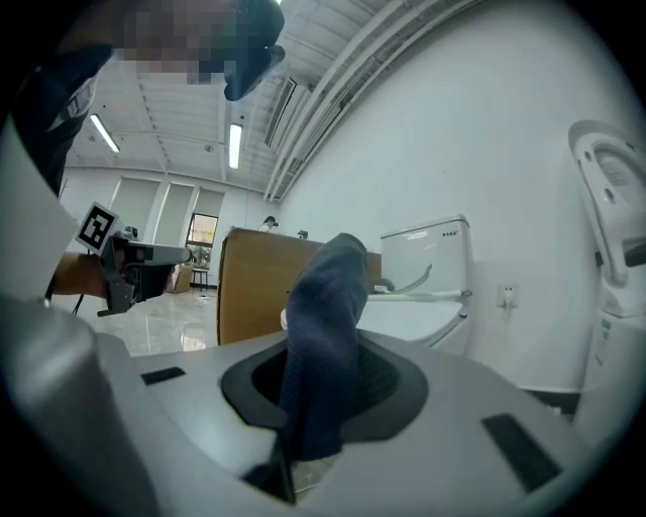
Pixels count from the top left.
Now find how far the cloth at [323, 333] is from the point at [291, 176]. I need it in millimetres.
3484 mm

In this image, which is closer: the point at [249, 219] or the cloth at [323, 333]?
the cloth at [323, 333]

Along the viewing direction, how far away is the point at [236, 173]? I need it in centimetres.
317.4 cm

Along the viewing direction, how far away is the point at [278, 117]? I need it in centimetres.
167.7 cm

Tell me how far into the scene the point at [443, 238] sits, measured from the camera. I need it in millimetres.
433 mm

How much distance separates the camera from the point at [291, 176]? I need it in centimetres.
300.1 cm

